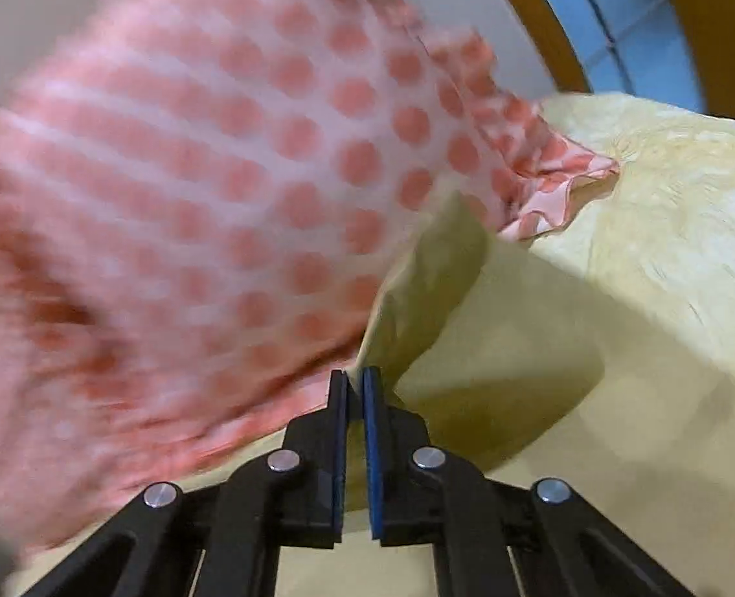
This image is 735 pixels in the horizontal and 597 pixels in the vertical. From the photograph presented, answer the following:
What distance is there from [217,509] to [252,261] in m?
0.176

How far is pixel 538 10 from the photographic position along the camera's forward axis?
0.385 meters

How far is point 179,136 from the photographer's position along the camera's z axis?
0.656ft

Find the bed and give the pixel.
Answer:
(713, 223)

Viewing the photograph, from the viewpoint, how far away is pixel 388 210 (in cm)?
22.5

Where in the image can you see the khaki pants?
(421, 281)

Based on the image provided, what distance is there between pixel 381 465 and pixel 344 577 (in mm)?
97

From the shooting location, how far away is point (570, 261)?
17.8 centimetres

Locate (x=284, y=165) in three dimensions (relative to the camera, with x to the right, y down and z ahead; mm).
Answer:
(-45, -73, 208)

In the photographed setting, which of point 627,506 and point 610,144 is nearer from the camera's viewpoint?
point 627,506

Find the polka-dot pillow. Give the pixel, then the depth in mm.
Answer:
(201, 184), 206 mm

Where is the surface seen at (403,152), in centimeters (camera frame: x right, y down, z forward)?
(2.1, -8.4, 21.9)

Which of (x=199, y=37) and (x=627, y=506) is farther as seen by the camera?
(x=199, y=37)

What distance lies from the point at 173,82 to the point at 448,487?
0.246 meters

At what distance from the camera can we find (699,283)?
0.119 metres

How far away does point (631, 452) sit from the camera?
0.340 feet

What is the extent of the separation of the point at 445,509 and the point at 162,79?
25.5cm

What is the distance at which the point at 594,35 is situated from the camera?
74.4 cm

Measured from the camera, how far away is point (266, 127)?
8.01 inches

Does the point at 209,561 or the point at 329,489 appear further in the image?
the point at 329,489
